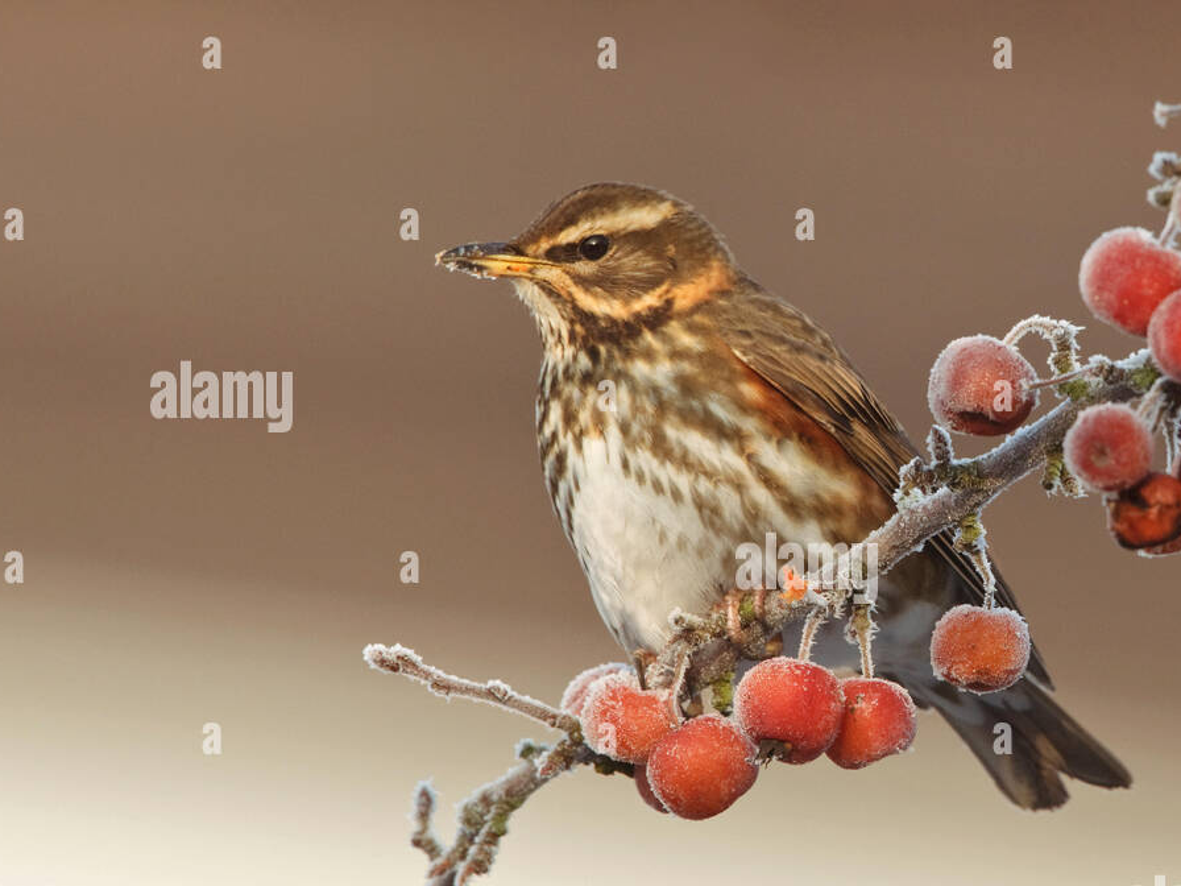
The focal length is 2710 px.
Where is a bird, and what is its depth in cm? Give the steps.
Location: (736, 456)
Edge pixels: (519, 235), (1064, 802)
Apparent size = √((1064 - 519)² + (802 - 235)²) = 786 px
Actual size ≈ 16.7 cm
Distance from the camera = focal length × actual size / apparent size = 2710 × 16.7 / 786 = 57.6 cm
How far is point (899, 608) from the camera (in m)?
0.574
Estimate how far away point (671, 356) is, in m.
0.581
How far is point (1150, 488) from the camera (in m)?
0.370
